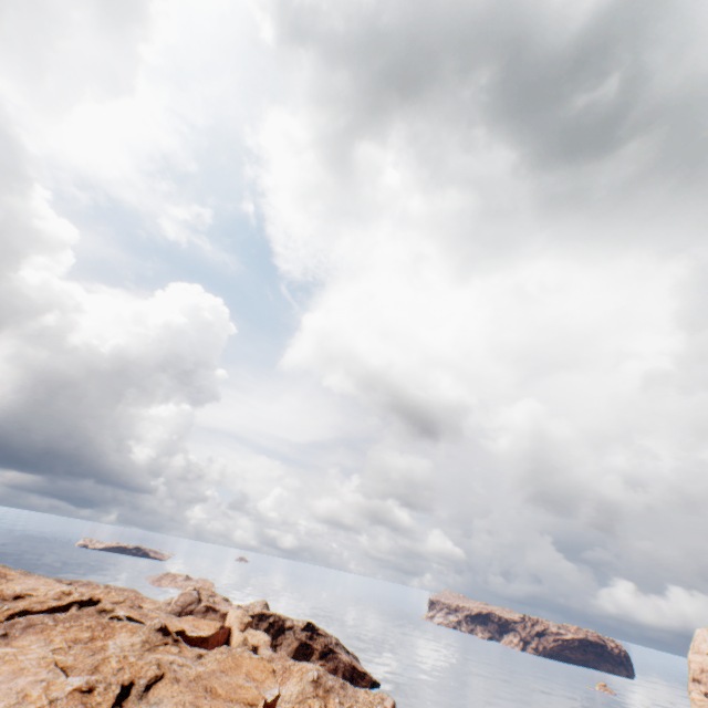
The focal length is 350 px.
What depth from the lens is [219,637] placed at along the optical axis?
234 feet

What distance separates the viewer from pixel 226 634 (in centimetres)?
7412

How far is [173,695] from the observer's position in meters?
36.0

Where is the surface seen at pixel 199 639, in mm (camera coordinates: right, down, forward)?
(-28581, 52962, 65562)

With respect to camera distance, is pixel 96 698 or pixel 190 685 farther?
pixel 190 685

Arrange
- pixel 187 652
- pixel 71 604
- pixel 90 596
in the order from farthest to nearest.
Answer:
pixel 90 596
pixel 71 604
pixel 187 652

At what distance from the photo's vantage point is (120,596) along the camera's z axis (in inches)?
2771

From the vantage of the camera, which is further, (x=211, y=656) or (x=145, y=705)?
(x=211, y=656)

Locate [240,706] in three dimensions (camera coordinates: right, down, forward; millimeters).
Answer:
(-12482, 38786, 38969)

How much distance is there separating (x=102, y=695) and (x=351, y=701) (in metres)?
41.0

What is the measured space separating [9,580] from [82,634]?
32792 mm

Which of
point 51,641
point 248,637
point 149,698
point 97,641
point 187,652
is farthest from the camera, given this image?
point 248,637

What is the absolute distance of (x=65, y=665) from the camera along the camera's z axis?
39594 millimetres

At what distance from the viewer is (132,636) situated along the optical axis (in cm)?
5206

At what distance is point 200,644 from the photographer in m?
65.9

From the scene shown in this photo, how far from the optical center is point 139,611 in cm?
6931

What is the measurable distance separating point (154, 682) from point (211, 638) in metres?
36.8

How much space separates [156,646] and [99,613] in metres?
14.4

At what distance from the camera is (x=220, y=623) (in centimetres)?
7431

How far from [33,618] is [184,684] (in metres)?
25.3

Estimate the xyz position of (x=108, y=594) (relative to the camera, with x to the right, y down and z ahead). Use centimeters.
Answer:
(-4832, 4745, 6981)

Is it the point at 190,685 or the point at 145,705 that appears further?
the point at 190,685

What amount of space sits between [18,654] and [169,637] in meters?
21.6
